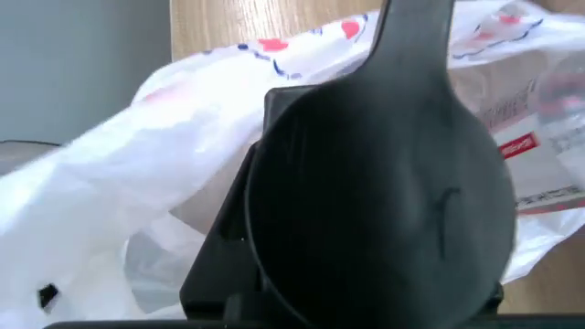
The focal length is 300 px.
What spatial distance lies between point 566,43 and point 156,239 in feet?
0.981

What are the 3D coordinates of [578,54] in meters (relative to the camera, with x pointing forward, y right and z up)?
(0.192, 0.188, 0.071)

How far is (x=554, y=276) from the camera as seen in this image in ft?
0.816

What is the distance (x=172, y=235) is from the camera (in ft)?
0.637

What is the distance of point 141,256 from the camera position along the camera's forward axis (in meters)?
0.189

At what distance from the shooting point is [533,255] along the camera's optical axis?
17.1 centimetres

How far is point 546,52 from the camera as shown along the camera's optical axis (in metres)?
0.201

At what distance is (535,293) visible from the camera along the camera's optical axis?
9.43 inches

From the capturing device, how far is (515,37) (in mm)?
201

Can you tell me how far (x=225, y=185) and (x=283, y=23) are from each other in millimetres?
169

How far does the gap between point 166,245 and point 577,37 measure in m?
0.300

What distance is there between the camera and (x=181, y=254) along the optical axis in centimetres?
19.3

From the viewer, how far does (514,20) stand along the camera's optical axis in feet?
0.642

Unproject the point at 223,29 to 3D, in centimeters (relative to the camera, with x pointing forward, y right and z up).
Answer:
(27.1, -6.2, 12.2)

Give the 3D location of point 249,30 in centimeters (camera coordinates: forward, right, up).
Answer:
(27.5, -3.9, 12.3)
